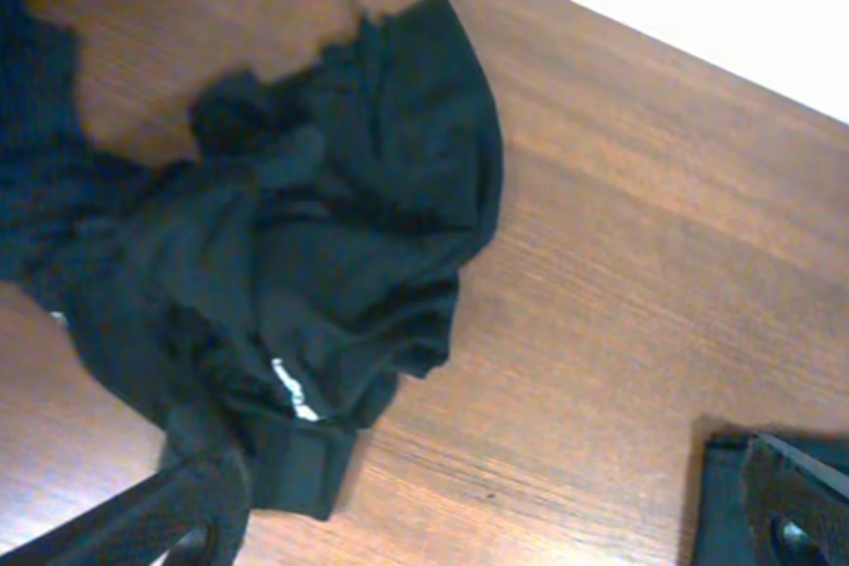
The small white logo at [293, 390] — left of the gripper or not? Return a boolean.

True

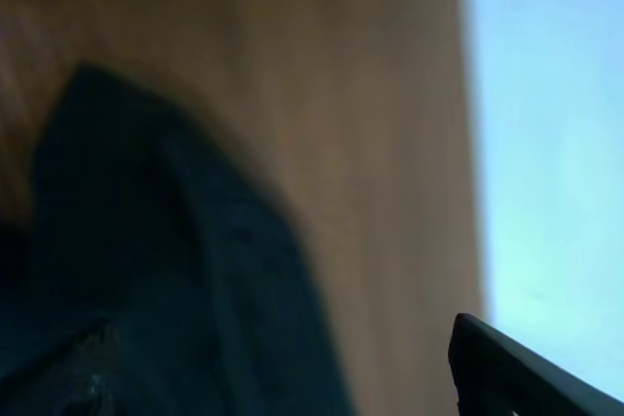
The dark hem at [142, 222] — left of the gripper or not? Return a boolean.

True

